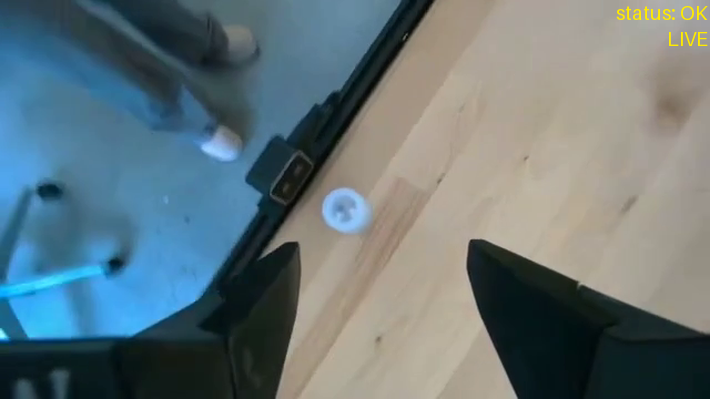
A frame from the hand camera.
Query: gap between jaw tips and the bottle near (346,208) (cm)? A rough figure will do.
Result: About 16 cm.
